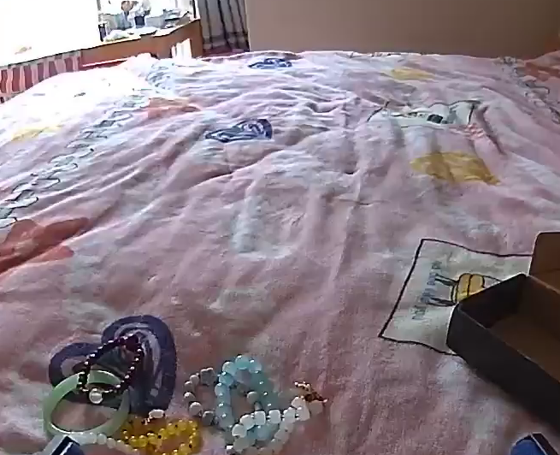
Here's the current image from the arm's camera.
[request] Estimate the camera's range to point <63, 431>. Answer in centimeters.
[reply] 35.5 cm
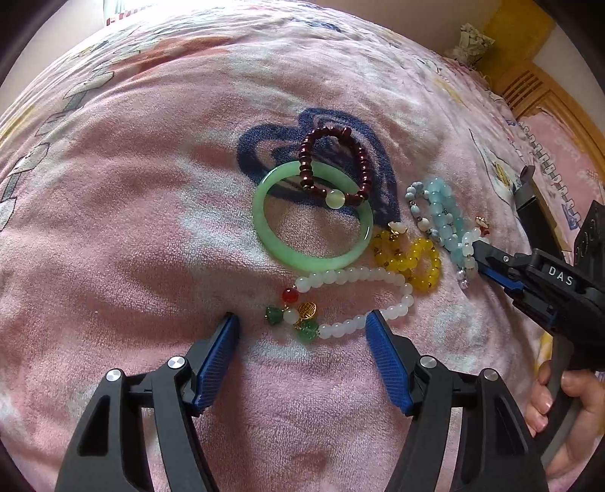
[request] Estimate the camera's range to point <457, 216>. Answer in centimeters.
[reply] 17.9 cm
